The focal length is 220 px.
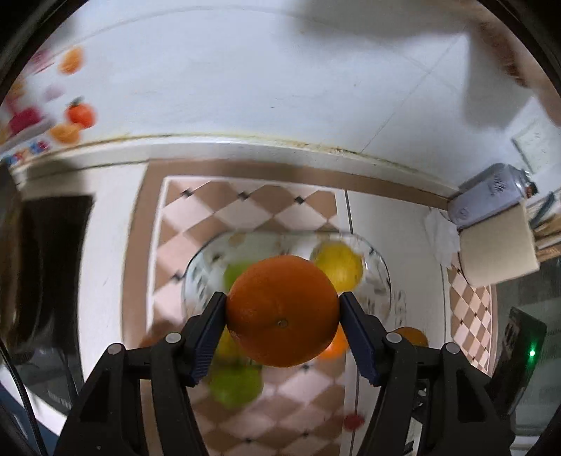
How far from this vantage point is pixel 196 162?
297 mm

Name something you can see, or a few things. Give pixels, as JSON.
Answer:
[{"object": "glass plate", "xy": [380, 277]}]

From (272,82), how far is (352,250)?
0.214 metres

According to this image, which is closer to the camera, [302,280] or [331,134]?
[302,280]

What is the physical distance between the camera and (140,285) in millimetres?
232

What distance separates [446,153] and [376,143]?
0.152 m

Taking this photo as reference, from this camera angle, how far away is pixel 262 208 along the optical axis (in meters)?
0.301

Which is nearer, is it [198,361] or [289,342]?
[198,361]

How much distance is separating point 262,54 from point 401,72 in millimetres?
153

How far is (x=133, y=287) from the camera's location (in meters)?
0.228

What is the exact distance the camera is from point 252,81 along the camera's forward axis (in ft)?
0.620

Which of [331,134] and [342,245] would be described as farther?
[331,134]

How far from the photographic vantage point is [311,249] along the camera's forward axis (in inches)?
11.13

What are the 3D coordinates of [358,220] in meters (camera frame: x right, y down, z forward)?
(0.123, -0.029, 0.332)

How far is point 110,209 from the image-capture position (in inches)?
9.74

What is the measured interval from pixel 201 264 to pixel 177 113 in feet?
0.646

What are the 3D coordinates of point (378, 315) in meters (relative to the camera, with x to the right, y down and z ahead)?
(0.137, 0.109, 0.269)

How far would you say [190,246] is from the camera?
263 millimetres
